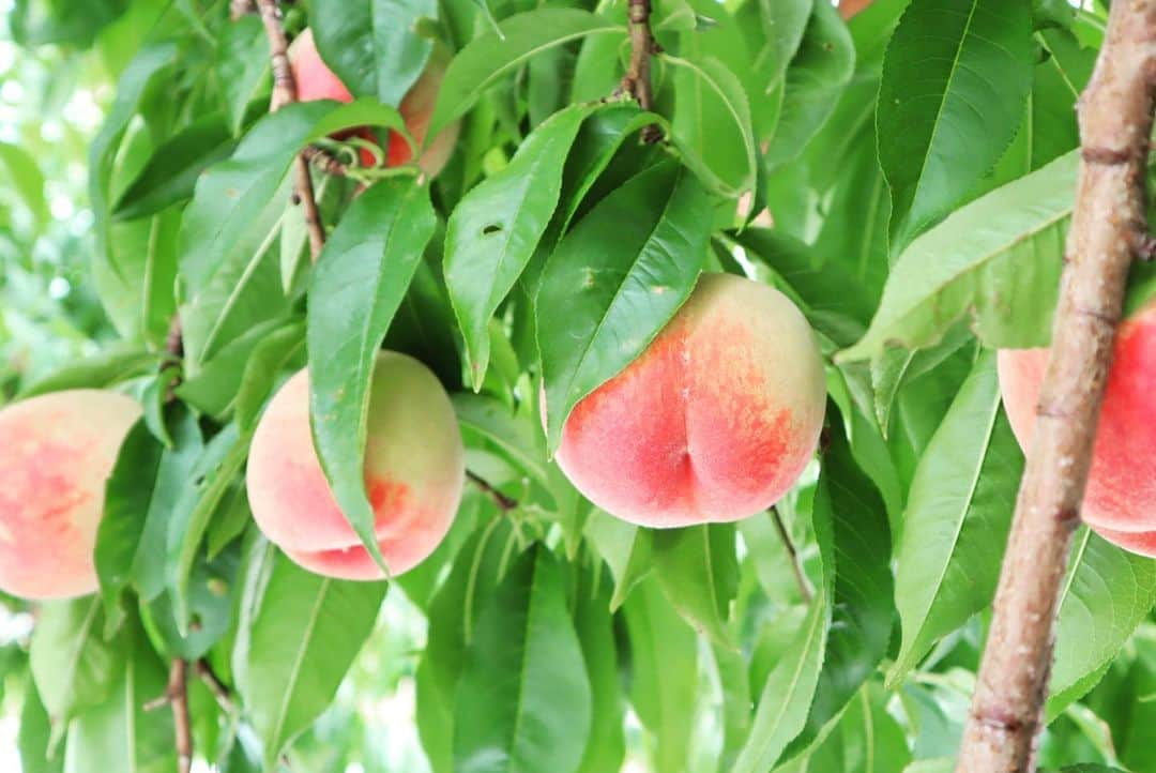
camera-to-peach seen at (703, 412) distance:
53.8 cm.
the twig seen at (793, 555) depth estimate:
68.6 cm.
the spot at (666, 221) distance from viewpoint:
53.9 cm.
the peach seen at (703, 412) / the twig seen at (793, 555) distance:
16.3 cm.
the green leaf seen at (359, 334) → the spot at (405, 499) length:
8.6 cm.
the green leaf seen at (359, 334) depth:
55.9 cm.
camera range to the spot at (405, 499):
62.7 cm.
